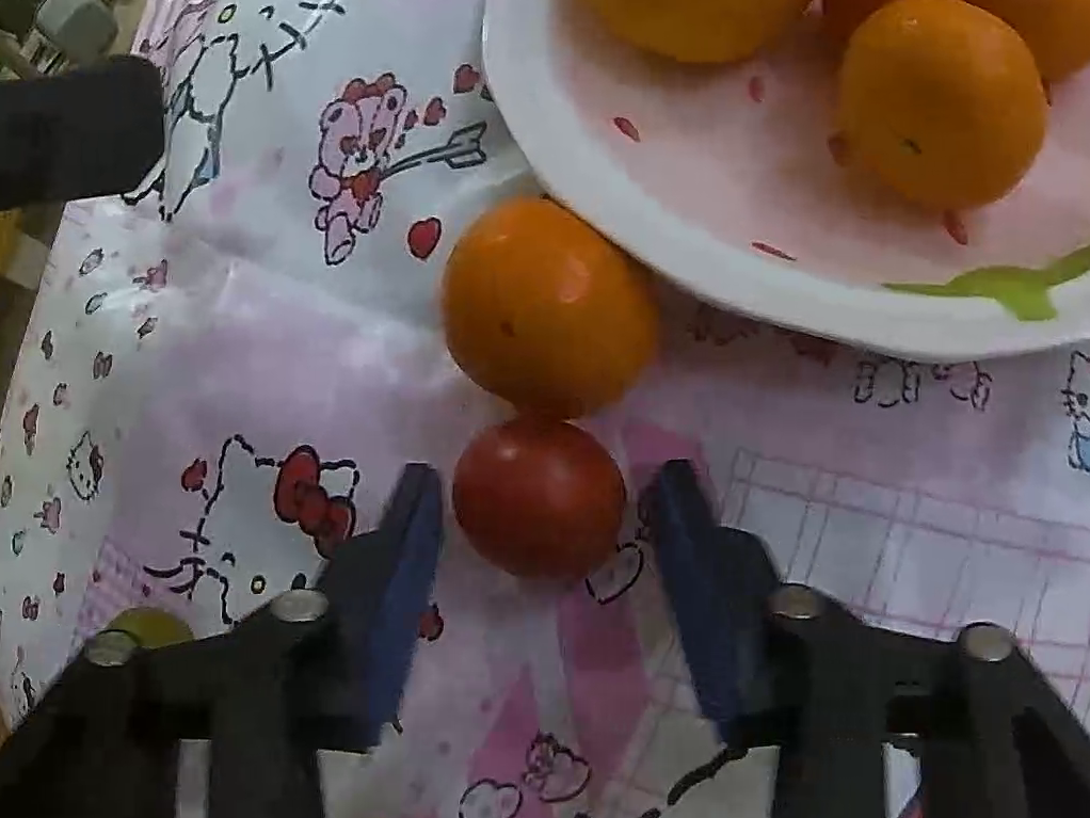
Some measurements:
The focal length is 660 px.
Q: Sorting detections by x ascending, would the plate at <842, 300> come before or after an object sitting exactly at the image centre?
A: after
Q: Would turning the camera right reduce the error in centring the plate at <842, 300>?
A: yes
